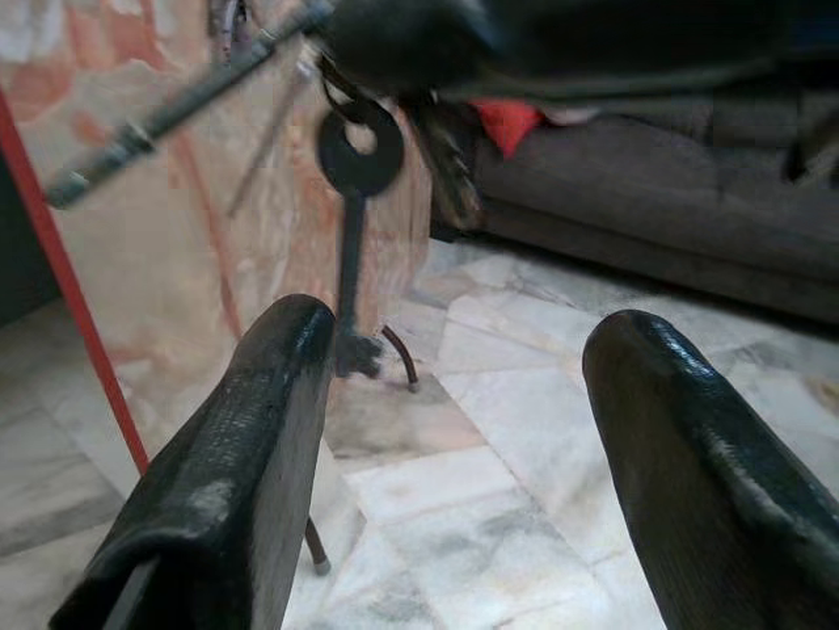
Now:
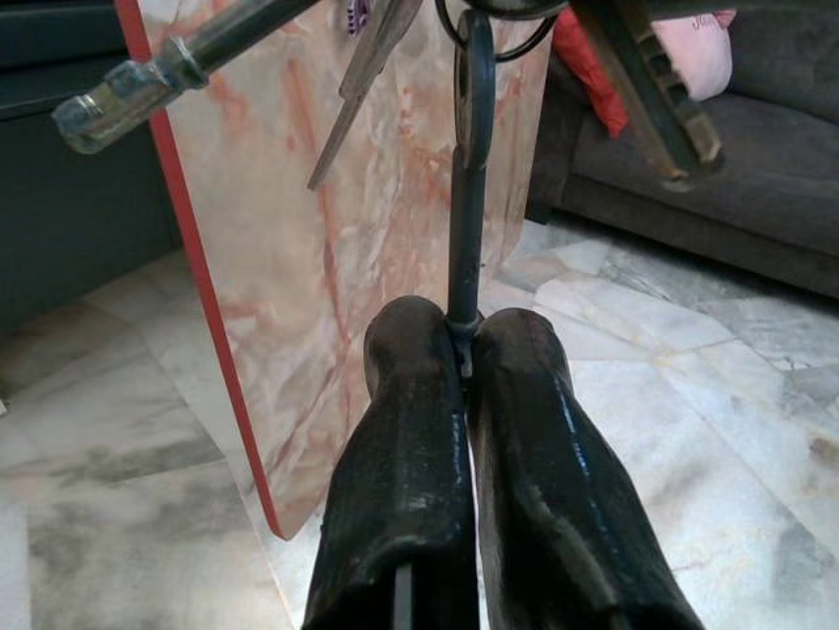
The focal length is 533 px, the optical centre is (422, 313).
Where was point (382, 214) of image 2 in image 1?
[280, 245]
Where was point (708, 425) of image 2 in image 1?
hidden
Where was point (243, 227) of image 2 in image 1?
[127, 268]
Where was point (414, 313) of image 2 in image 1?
moved
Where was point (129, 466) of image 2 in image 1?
[21, 537]
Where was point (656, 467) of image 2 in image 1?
[573, 467]
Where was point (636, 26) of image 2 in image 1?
moved
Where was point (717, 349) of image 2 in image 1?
hidden
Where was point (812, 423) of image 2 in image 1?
hidden
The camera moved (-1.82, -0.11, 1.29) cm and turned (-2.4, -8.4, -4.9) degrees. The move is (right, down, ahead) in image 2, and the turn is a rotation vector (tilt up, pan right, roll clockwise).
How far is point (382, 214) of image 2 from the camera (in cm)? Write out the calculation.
Match in image 1: (280, 245)
Lens distortion: small
Corrected for the turn = (280, 245) rotated by (2.4, 8.4, 4.9) degrees = (367, 216)
Parallax in x = 367 - 382 = -15 px
Pixels from centre = 367 - 422 = -55 px
Depth = (focal length * move right - pixels from centre * move ahead) / parallax = (533 * (-1.82) - (-55) * 1.29) / (-15) = (-970.06 - (-70.95)) / (-15) = -899.11 / (-15) = 59.9 cm
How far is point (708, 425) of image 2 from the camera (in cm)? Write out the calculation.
Match in image 1: hidden, so can't triangulate
Estimated depth ≈ 112.1 cm
